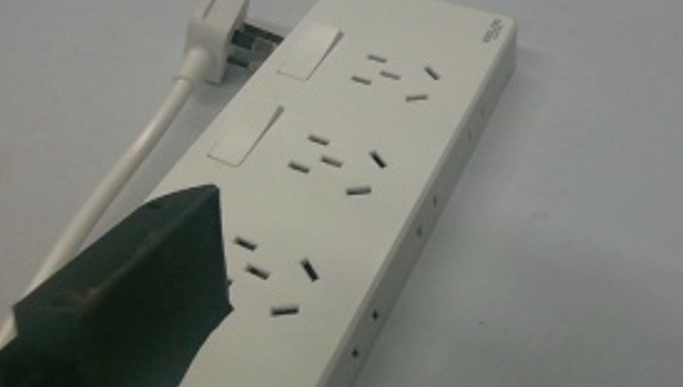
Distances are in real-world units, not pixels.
The distance of pixel (420, 275) from pixel (16, 161) is about 0.179 m.
In this image, the depth of pixel (145, 275) is roughly 0.075 m.
The range from the camera to pixel (472, 46) is 0.204 m.
The z-distance from the camera to pixel (420, 275) is 0.182 m.
From pixel (407, 21) to pixel (397, 88) it is 0.038 m.
For pixel (16, 161) versus pixel (397, 88), closer to the camera is pixel (397, 88).
